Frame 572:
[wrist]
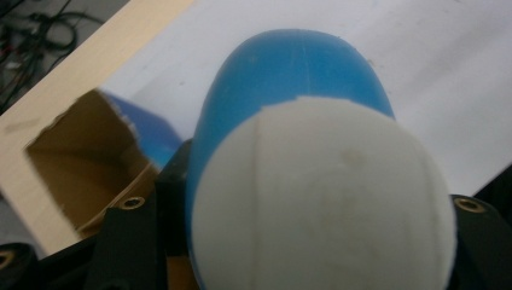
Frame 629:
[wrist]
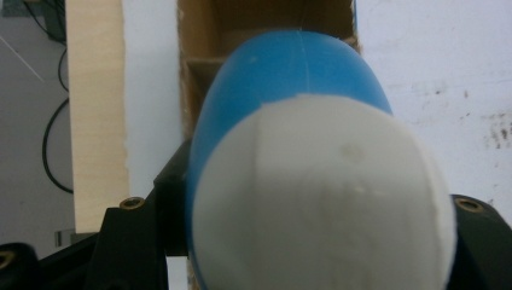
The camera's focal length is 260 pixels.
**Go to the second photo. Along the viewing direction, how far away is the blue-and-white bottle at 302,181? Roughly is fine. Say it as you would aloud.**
Six centimetres

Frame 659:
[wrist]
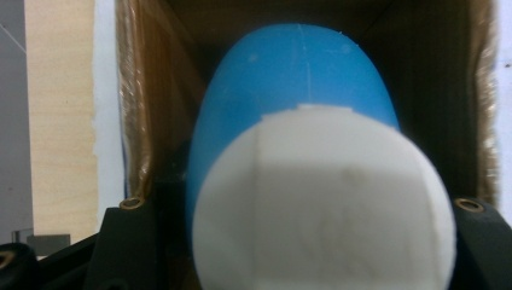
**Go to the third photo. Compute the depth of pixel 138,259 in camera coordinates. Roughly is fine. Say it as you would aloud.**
Six centimetres

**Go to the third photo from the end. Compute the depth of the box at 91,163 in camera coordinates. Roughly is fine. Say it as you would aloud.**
Thirty-four centimetres

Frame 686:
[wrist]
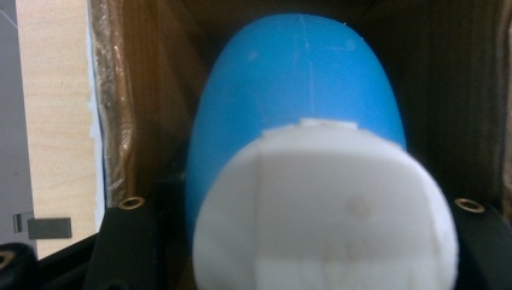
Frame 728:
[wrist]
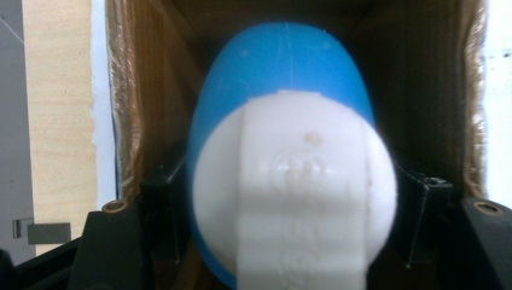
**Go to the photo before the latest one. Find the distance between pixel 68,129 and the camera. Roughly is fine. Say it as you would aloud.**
Twenty-six centimetres

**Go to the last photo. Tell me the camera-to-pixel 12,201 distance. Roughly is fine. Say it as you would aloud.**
One hundred six centimetres

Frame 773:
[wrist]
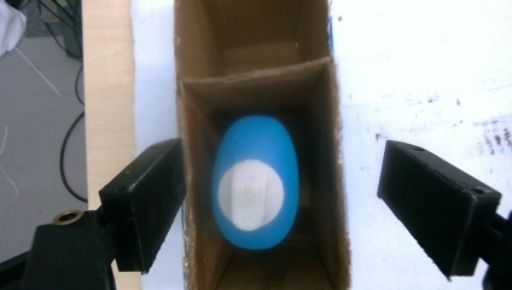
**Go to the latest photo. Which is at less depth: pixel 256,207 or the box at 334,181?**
Pixel 256,207

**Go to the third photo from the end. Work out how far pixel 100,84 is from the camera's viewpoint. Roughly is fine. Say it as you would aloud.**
Seven centimetres

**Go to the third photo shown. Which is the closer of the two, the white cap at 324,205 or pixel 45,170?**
The white cap at 324,205

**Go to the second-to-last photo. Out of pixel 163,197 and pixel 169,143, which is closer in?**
Pixel 163,197

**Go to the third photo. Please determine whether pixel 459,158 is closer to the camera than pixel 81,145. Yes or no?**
Yes

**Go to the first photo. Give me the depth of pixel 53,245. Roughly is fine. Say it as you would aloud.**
Forty-four centimetres

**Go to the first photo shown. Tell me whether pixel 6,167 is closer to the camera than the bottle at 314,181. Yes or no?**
No

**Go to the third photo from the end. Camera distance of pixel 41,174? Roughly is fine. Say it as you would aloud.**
Twenty-seven centimetres

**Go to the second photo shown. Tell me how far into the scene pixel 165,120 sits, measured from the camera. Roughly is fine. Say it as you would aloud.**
Thirty-two centimetres

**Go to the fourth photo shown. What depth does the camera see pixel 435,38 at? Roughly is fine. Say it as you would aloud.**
Eight centimetres

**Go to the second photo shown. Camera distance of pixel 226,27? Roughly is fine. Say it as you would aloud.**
Thirty centimetres

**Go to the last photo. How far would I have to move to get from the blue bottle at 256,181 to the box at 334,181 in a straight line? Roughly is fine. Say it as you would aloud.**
Six centimetres

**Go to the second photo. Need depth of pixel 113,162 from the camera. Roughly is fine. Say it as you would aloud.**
Thirty-four centimetres

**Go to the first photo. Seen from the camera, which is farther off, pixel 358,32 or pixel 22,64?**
Pixel 22,64

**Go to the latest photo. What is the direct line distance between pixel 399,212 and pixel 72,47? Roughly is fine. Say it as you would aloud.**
One hundred forty-one centimetres

